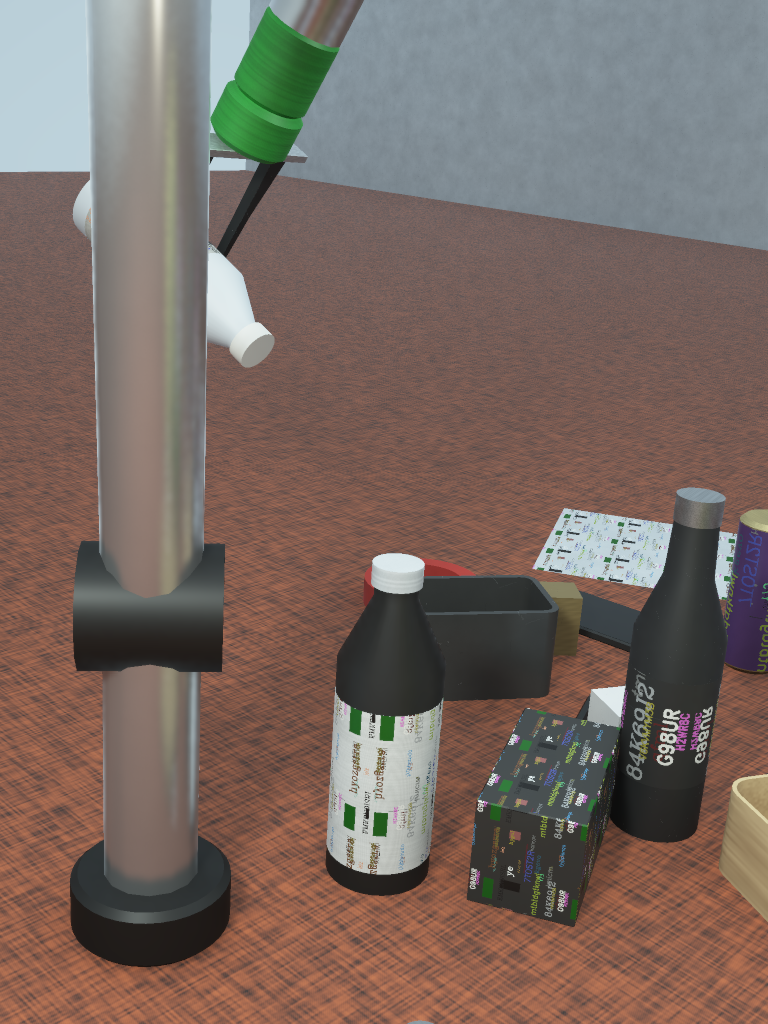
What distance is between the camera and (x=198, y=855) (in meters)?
0.738

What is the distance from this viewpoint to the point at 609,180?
177.35 inches

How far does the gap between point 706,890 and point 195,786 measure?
0.329 m

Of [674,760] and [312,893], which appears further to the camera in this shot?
[674,760]

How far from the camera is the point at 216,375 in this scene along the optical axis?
2.016 meters

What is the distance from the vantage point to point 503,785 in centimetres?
76.7

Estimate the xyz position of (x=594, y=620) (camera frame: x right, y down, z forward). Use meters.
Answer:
(0.191, 0.099, 1.167)

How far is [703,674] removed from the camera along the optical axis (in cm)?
80.7

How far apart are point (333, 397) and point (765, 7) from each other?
2785 mm

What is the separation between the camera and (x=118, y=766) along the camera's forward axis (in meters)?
0.679

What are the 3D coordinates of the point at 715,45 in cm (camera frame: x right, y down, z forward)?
(106.5, -149.9, 412.7)

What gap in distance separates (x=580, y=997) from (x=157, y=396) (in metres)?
0.394

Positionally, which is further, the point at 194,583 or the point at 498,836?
the point at 498,836

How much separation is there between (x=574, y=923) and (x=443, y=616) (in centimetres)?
29.5

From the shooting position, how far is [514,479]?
159.1 centimetres

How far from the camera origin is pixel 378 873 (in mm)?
766

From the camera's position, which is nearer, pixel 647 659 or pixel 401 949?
pixel 401 949

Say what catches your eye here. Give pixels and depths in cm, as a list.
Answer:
- bin [492,638]: 100.5 cm
